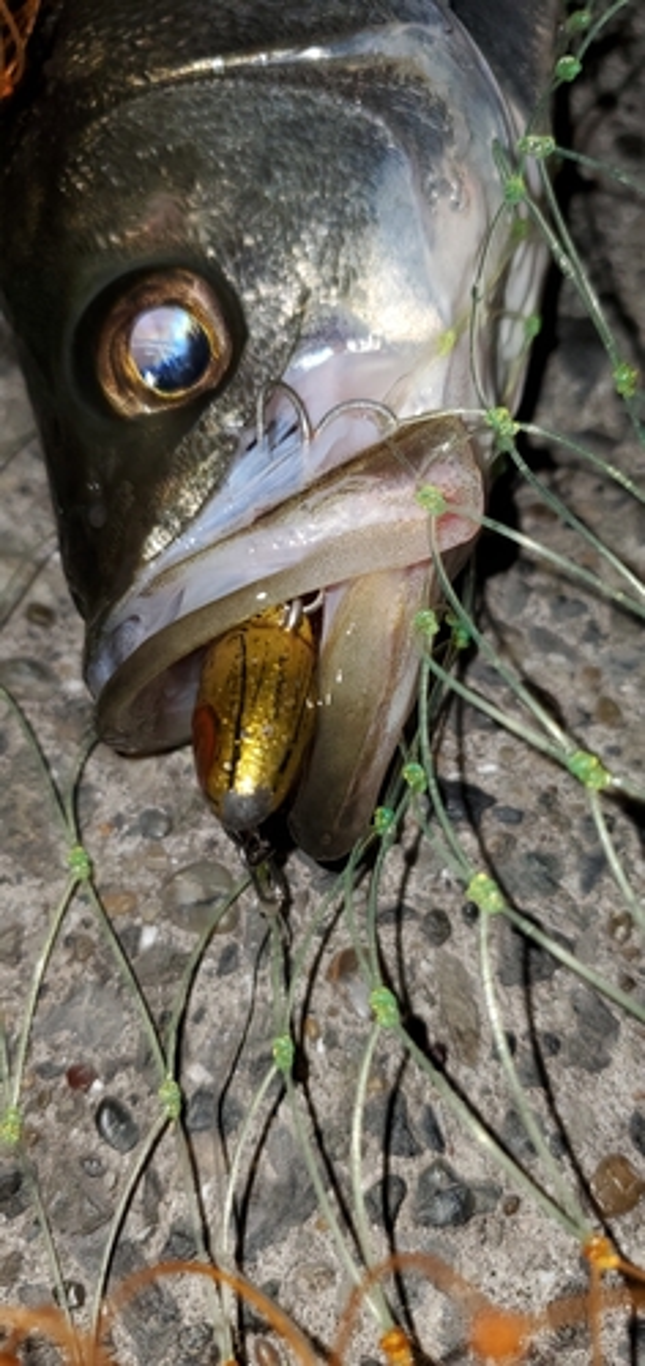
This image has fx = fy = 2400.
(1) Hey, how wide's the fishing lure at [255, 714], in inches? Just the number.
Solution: 0.7
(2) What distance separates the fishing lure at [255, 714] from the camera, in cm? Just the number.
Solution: 34.5
